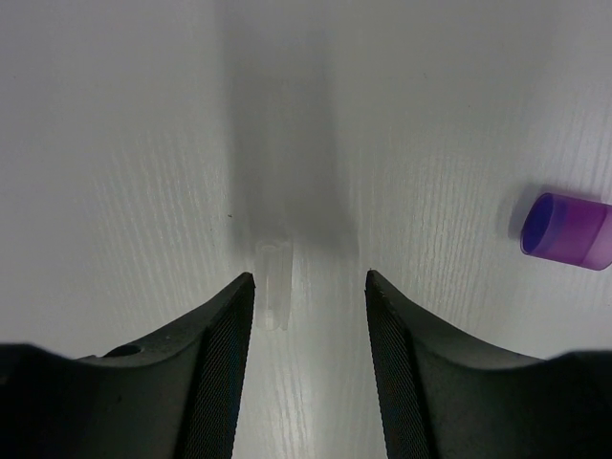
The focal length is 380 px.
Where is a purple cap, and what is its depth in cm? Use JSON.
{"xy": [566, 229], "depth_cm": 14.0}
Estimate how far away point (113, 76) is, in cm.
13.5
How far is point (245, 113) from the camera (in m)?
0.14
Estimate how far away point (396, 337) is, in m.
0.09
